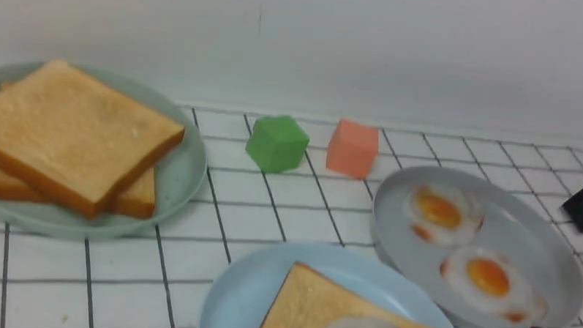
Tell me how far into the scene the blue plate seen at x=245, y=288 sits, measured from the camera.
46 centimeters
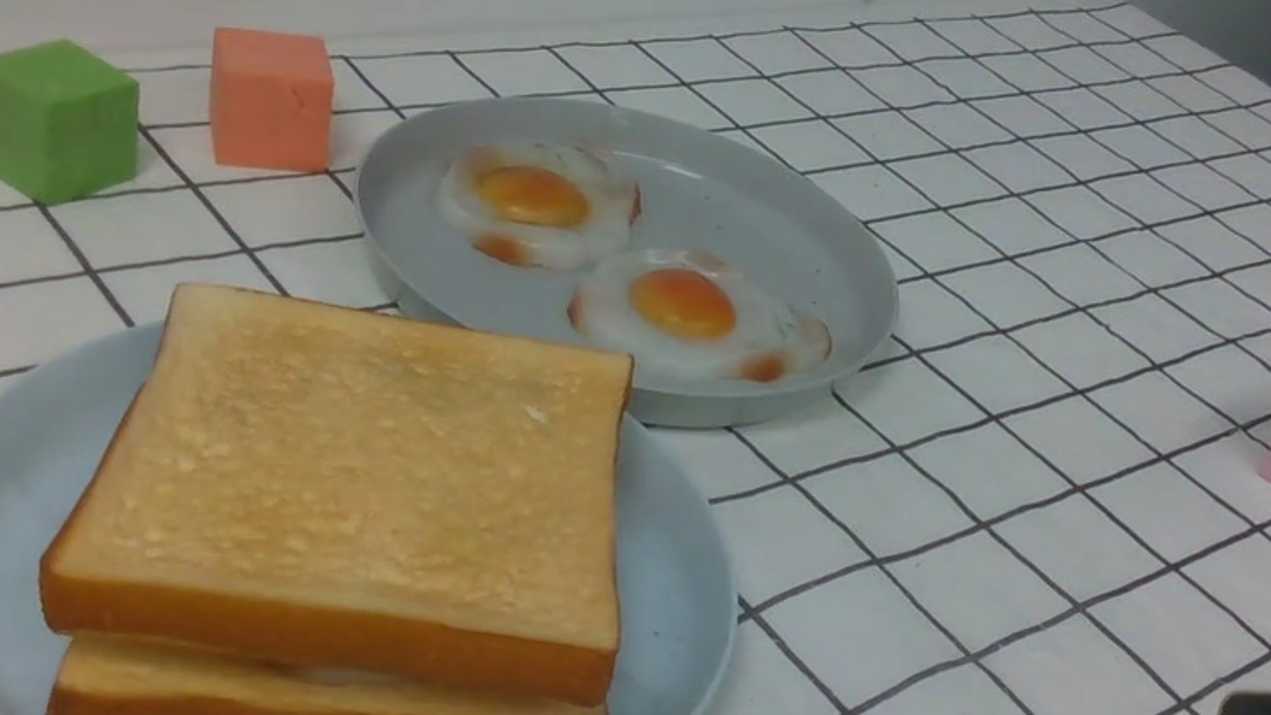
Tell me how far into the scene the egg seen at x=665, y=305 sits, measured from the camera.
56 centimeters
